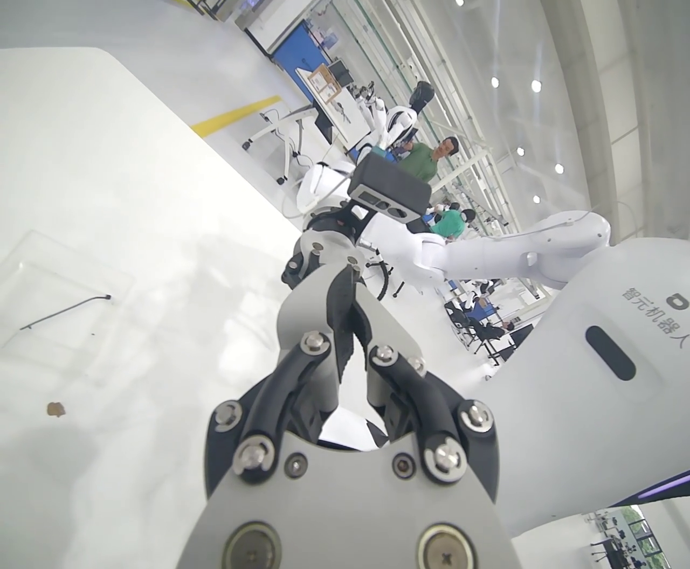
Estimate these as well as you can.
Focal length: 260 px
The estimated depth of the surface at [470, 154] from the camera is 5.28 m.
The estimated depth of the surface at [179, 73] from the camera is 1.94 m.
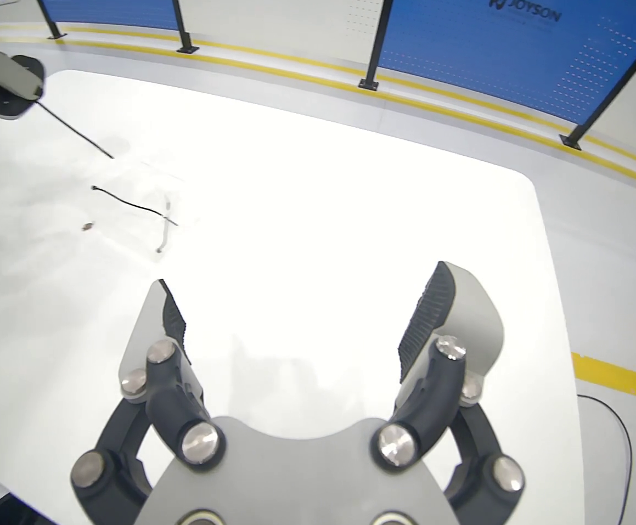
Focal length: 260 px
The estimated depth of the surface at [83, 151] from the camera is 0.36 m.
The estimated depth of the surface at [557, 334] from the camera is 0.29 m.
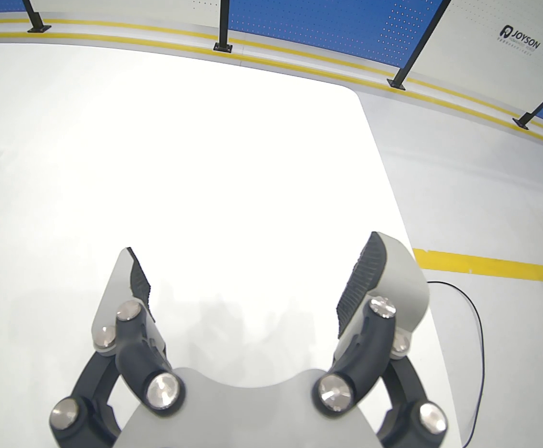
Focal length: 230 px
The estimated depth of the surface at [350, 25] from the camera is 1.58 m.
The estimated depth of the surface at [330, 149] from the camera is 0.31 m.
